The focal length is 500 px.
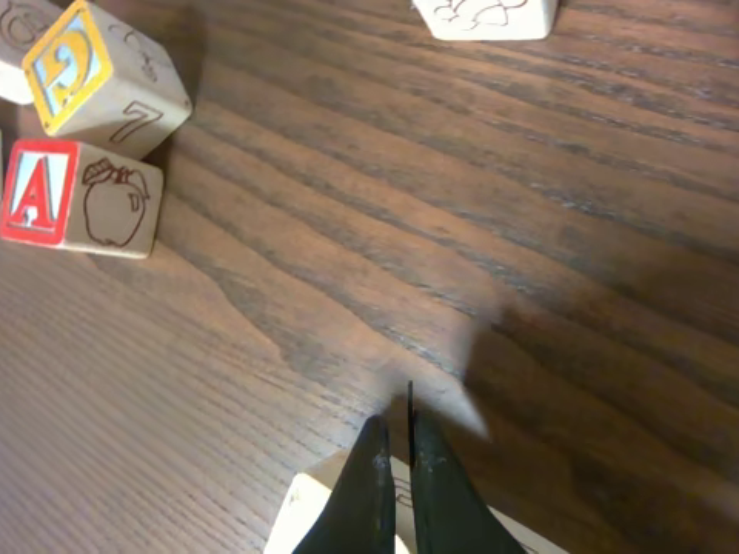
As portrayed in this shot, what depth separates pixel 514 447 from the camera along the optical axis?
4.49 inches

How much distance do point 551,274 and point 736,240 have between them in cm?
3.7

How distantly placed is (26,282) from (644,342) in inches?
8.15

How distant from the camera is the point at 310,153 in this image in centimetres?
14.3

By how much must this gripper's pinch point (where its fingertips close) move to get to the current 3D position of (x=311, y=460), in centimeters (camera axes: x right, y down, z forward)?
(-1.9, 1.5, 4.1)

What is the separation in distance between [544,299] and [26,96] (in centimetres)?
20.0

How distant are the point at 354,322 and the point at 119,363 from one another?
88 millimetres

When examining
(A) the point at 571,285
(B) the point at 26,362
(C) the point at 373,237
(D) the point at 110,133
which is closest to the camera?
(A) the point at 571,285

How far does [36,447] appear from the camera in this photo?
18.2 cm

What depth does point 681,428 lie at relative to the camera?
0.10 m

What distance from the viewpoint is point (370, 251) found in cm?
13.3

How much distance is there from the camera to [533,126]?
0.12 meters

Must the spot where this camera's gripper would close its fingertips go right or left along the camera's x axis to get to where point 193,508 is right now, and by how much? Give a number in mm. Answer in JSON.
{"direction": "left", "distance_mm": 56}

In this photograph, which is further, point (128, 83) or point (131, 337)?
point (131, 337)

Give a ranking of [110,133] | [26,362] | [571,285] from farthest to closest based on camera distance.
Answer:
[26,362], [110,133], [571,285]

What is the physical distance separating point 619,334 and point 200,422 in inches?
4.68

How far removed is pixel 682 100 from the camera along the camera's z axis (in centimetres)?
10.5

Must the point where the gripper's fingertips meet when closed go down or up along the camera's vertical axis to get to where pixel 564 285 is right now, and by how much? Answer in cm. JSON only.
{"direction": "up", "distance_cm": 3.3}

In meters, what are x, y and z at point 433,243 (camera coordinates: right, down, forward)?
(0.016, -0.008, 0.126)

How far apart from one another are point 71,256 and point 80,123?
0.06m

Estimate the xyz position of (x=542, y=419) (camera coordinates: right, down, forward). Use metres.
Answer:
(0.039, 0.032, 0.112)

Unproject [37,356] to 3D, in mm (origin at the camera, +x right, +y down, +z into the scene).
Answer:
(-121, 29, 185)

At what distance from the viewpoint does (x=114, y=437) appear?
0.17 meters

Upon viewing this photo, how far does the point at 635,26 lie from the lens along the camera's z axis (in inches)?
4.34

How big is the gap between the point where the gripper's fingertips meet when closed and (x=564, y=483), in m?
0.04

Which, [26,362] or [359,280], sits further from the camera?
[26,362]

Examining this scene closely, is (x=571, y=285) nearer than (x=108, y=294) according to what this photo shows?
Yes
